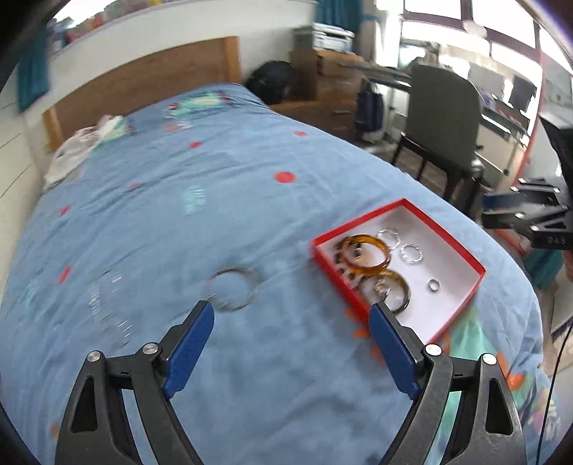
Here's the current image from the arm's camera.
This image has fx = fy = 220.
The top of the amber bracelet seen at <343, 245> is 1.8 cm above the bed.
